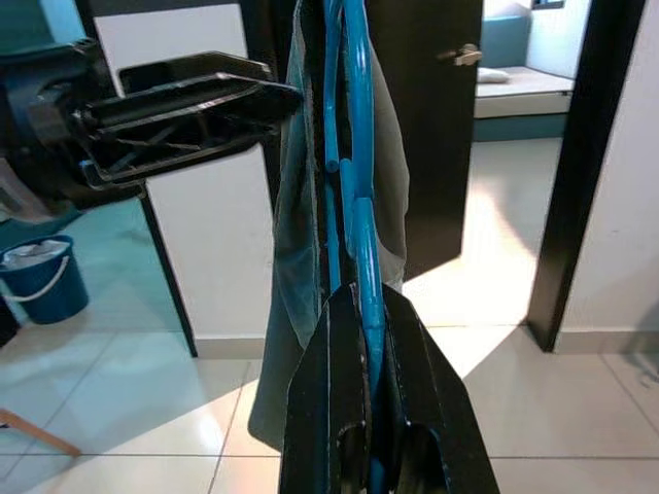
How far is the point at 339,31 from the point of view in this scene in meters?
0.113

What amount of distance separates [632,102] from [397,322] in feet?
3.514

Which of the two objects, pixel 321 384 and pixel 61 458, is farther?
pixel 61 458

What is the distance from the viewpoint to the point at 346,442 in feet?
0.203

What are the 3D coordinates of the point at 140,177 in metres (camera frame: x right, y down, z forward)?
(-0.067, -0.023, 0.149)

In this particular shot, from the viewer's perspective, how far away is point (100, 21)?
88.2 cm

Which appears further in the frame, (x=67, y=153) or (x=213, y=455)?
(x=213, y=455)

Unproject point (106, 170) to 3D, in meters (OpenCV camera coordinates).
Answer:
(-0.076, -0.024, 0.141)

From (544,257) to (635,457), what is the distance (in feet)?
1.634

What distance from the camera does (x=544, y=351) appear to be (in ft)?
3.826

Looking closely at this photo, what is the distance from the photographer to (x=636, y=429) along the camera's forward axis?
3.151 feet

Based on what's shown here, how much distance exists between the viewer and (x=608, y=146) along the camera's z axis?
0.926 meters

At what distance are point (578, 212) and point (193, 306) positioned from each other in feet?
3.456

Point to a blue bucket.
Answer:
(42, 273)

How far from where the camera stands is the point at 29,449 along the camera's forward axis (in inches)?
43.24

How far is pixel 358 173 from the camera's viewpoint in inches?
3.83

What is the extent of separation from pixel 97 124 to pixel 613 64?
3.466 feet

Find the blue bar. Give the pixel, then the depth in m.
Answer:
(355, 122), 0.097 m

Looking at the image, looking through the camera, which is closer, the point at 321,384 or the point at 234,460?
the point at 321,384
